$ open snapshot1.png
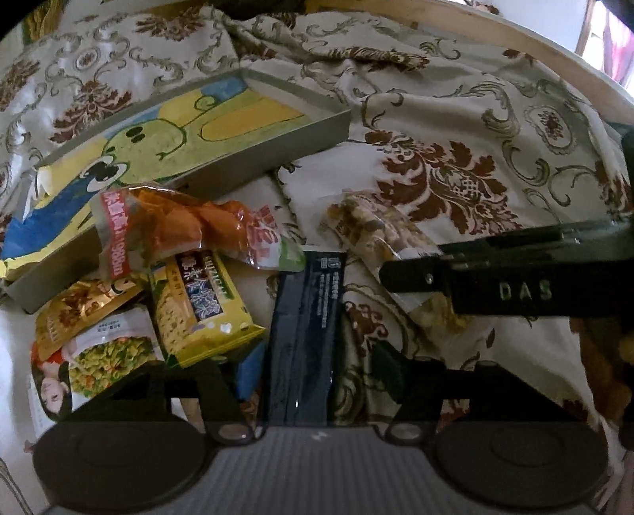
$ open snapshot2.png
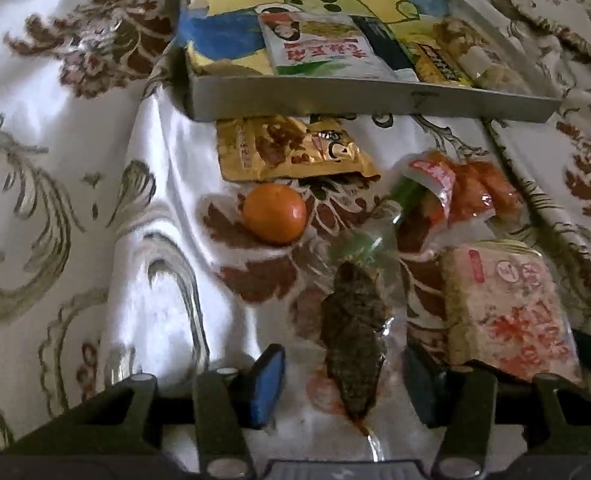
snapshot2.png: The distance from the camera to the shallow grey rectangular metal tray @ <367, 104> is 277 mm.
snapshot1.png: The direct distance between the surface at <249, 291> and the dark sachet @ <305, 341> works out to 57 mm.
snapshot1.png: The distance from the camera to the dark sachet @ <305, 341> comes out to 157 mm.
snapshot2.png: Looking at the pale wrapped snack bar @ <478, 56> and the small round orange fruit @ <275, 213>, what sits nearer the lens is the small round orange fruit.
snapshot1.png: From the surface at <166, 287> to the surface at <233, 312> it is 47 mm.
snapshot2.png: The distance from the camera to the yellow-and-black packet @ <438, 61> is 337 mm.
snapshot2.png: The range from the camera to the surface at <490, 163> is 298 mm.
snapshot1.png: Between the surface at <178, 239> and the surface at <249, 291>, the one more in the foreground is the surface at <178, 239>.
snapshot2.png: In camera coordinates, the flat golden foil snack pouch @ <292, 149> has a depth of 248 mm.
